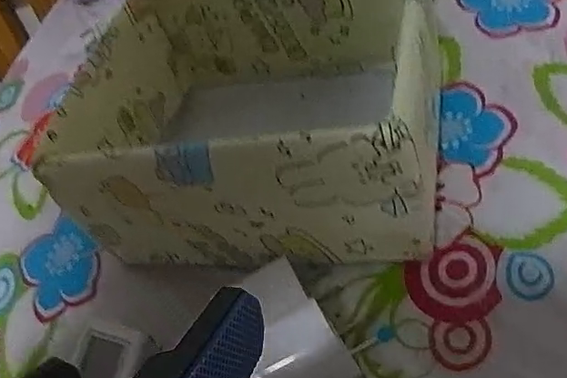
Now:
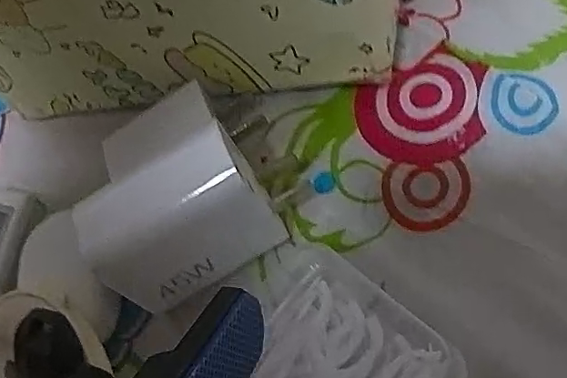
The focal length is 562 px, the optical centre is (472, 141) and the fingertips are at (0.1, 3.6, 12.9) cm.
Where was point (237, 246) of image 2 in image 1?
out of view
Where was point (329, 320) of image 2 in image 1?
out of view
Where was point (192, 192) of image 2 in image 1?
[298, 353]
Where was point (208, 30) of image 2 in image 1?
[300, 227]
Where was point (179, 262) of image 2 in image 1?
out of view
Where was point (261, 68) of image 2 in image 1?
[336, 251]
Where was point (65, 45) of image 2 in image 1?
[177, 223]
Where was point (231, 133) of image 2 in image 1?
[319, 302]
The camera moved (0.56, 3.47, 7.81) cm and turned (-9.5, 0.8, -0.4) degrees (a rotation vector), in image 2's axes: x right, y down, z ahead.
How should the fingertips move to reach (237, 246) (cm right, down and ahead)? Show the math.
Same point in image 1: out of view, so can't triangulate
Depth ≈ 16.2 cm
Right of the camera ≈ -7.3 cm
Down from the camera ≈ 3.3 cm
Offset = (right, down, depth) - fingertips = (-7.3, 3.3, 16.2) - (0.1, 3.6, 12.9) = (-7.4, -0.3, 3.3) cm
Is that point where the fingertips would close? no
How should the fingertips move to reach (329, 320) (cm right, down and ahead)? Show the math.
Same point in image 1: out of view, so can't triangulate
Depth ≈ 15.3 cm
Right of the camera ≈ -4.1 cm
Down from the camera ≈ 5.2 cm
Offset = (right, down, depth) - fingertips = (-4.1, 5.2, 15.3) - (0.1, 3.6, 12.9) = (-4.2, 1.6, 2.4) cm
Is that point where the fingertips would close? no
